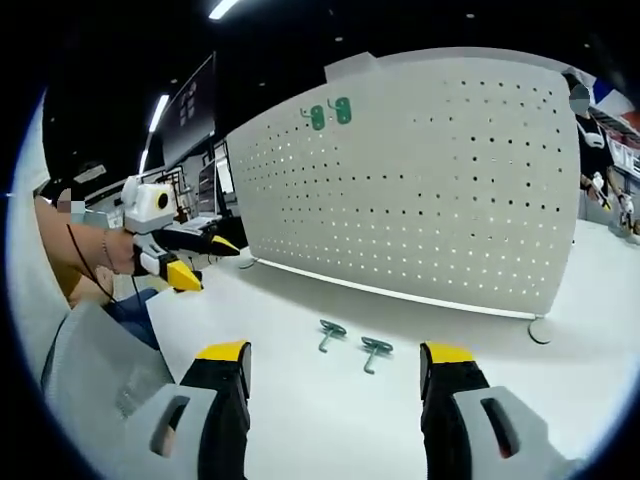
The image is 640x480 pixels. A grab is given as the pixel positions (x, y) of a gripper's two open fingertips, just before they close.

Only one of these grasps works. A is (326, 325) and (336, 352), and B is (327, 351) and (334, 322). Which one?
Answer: B

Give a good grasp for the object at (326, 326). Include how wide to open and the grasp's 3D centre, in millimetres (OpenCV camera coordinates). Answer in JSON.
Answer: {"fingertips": [[330, 349], [337, 322]], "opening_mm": 56, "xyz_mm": [3, 129, 287]}

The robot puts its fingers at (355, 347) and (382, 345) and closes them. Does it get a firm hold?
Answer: No

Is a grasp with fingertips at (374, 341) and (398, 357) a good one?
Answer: No

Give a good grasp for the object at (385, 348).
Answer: [[350, 337], [404, 359]]

